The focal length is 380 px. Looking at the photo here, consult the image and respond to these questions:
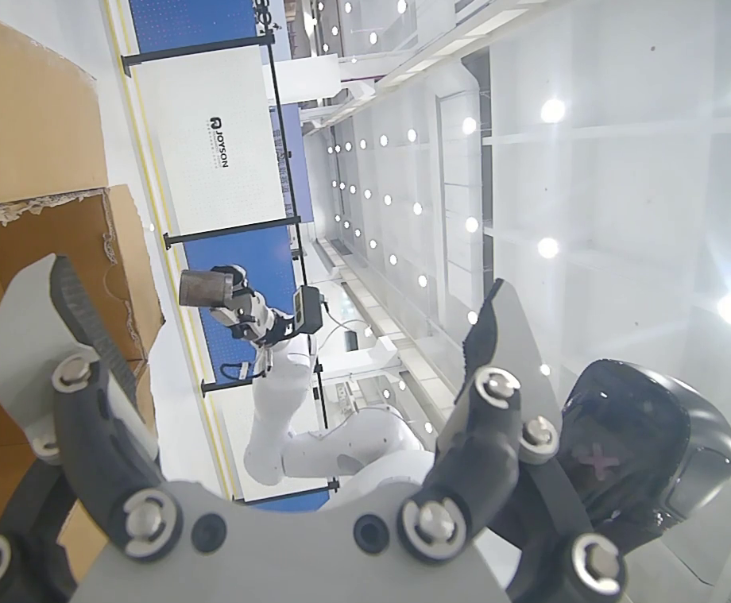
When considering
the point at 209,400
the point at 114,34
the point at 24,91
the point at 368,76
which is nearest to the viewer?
the point at 24,91

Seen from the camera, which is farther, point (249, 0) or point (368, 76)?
point (368, 76)

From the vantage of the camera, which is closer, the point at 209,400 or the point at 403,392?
the point at 209,400

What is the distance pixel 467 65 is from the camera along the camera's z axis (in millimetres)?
5452

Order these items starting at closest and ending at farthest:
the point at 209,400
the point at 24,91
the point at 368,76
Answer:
1. the point at 24,91
2. the point at 209,400
3. the point at 368,76

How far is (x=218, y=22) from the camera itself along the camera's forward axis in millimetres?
2336

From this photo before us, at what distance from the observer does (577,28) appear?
3886mm

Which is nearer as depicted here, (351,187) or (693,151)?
(693,151)

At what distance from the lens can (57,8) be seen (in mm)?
1480

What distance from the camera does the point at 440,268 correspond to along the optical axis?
6803 mm

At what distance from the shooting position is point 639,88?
11.641 feet

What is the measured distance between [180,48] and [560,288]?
473.9cm

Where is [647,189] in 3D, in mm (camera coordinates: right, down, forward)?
(2583, -1032, 3770)

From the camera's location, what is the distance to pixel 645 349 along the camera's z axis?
4187mm

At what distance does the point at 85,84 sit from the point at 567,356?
5.544 metres

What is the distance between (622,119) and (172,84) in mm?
4035

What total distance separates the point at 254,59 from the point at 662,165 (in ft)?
11.819

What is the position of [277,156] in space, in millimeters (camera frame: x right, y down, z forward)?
(-658, -1110, 2768)

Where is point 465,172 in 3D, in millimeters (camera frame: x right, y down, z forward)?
(1513, -1957, 5945)

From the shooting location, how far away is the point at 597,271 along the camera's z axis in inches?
175.79

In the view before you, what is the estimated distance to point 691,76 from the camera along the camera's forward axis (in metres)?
3.164

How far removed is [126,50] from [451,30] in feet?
13.075

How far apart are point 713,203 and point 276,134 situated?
3557 millimetres
